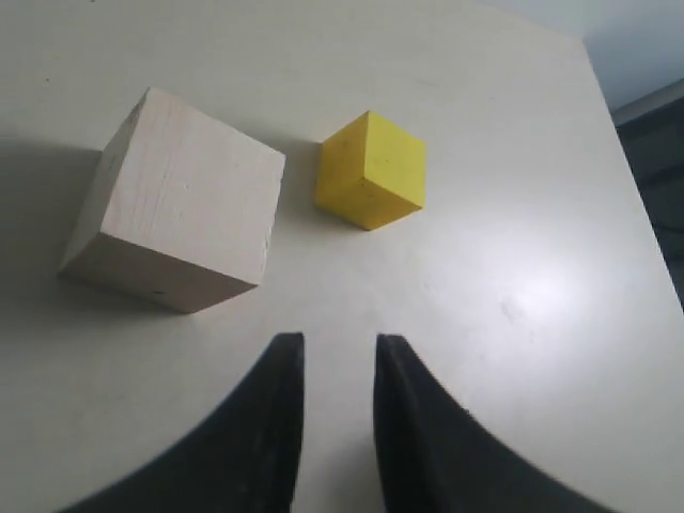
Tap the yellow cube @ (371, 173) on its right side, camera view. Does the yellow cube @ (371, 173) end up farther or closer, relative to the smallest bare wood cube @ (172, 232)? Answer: Closer
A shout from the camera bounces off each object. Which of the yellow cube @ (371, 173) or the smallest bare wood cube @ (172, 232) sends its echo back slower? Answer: The yellow cube
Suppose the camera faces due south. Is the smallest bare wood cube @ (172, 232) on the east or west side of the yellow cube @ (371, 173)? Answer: East
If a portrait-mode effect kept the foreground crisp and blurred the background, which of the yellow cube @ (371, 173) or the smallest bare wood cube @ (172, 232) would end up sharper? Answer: The smallest bare wood cube
